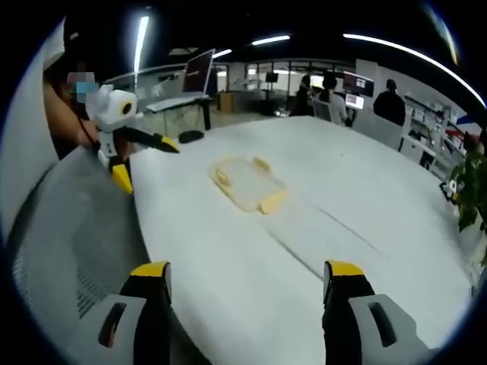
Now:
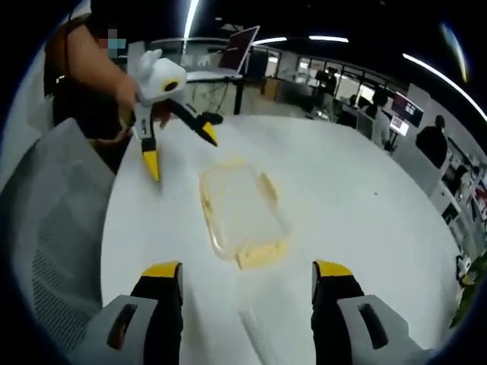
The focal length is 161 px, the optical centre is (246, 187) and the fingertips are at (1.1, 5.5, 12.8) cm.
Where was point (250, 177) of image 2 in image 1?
[244, 163]
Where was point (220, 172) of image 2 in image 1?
[221, 165]
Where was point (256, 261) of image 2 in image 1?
[273, 206]
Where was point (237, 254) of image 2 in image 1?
[259, 205]
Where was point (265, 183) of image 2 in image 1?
[258, 164]
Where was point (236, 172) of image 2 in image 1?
[233, 163]
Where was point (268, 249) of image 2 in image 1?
[277, 198]
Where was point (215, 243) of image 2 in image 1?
[239, 205]
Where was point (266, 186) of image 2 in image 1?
[260, 165]
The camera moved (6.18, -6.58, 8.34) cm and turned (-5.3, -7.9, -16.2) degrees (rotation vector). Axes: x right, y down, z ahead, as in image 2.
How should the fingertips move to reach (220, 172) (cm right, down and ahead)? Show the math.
Same point in image 1: (221, 165)
Lens distortion: small
Corrected for the turn = (221, 165) rotated by (5.3, 7.9, 16.2) degrees = (252, 147)
Parallax in x = 252 − 220 = 32 px
Pixels from centre = 252 − 246 = 6 px
Depth = (focal length × move right − pixels from centre × move ahead) ÷ parallax = (161 × 6.18 − 6 × 8.34) ÷ 32 = (994.98 − 50.04) ÷ 32 = 944.94 ÷ 32 = 29.5 cm
Right of the camera ≈ -4.8 cm
Down from the camera ≈ -2.6 cm
Offset = (right, down, depth) − fingertips = (-4.8, -2.6, 29.5) − (1.1, 5.5, 12.8) = (-5.9, -8.1, 16.7) cm
Would closing now pinch that exact spot? no
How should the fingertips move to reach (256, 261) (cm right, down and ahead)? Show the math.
Same point in image 1: (273, 206)
Lens distortion: too large to triangulate
Estimated depth ≈ 18.3 cm
Right of the camera ≈ 1.3 cm
Down from the camera ≈ 9.2 cm
Offset = (right, down, depth) − fingertips = (1.3, 9.2, 18.3) − (1.1, 5.5, 12.8) = (0.2, 3.7, 5.5) cm
Would closing now pinch that exact spot? no
